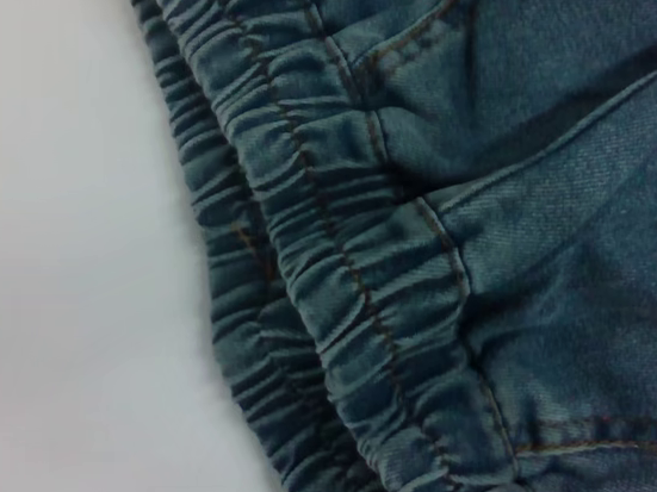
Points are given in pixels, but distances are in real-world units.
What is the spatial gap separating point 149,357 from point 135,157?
64mm

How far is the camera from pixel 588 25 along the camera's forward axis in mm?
228

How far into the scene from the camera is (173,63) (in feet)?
0.764

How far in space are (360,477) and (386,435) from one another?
0.81 inches

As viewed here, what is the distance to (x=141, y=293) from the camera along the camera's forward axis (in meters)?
0.228

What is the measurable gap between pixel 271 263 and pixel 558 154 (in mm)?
91

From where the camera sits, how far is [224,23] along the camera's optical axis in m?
0.223

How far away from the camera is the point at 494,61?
22.8 centimetres

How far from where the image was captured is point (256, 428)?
8.64 inches

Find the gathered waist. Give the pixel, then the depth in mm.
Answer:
(320, 268), 211 mm

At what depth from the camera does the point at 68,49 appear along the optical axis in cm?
23.8

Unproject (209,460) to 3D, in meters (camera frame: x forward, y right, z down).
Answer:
(0.221, -0.036, 0.065)

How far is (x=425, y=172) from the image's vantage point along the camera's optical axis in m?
0.217

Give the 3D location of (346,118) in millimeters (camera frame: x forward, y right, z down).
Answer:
(218, 5, -38)

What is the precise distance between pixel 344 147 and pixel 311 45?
0.035 meters
